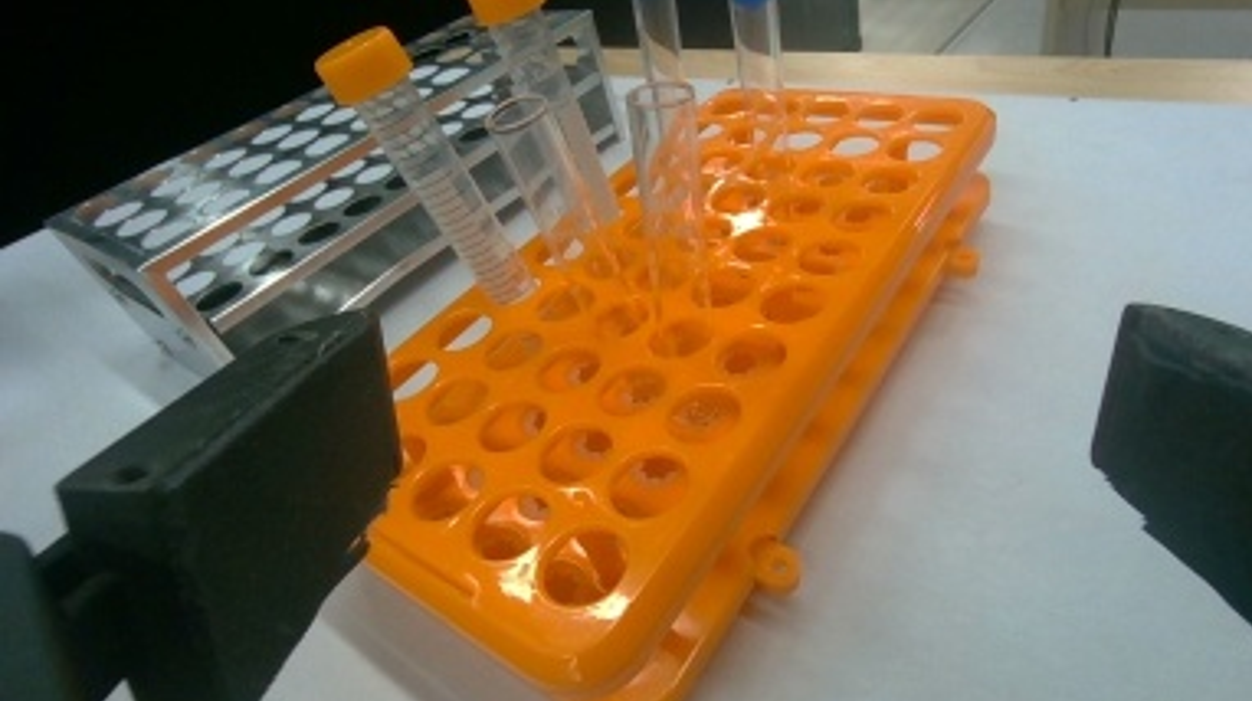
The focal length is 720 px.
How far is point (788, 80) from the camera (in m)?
0.495
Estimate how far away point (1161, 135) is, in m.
0.309
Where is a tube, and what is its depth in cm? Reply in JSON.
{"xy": [365, 67], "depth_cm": 17.3}
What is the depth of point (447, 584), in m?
0.149
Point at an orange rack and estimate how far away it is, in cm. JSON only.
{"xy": [624, 437], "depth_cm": 16.9}
